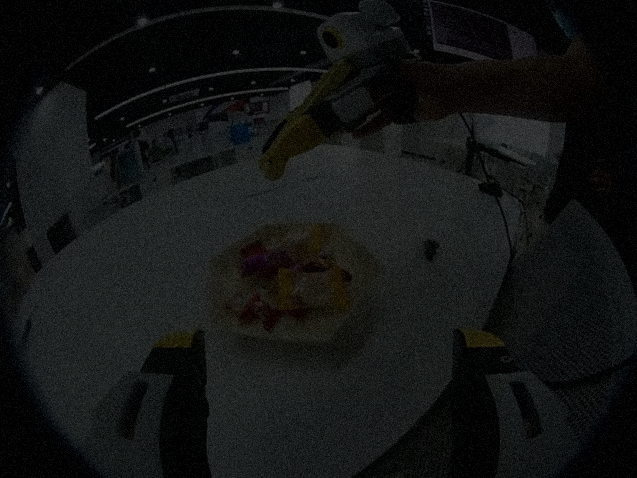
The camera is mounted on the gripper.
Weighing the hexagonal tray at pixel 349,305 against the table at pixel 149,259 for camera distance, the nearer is the hexagonal tray.
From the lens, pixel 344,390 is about 145 millimeters away.
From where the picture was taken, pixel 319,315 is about 211 millimeters away.
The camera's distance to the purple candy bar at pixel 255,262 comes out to 246 millimeters.
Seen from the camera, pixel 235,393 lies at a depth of 139 millimeters.
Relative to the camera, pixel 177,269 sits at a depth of 289 millimeters.
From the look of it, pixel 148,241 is 376 millimeters from the camera.
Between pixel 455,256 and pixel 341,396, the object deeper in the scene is pixel 455,256.
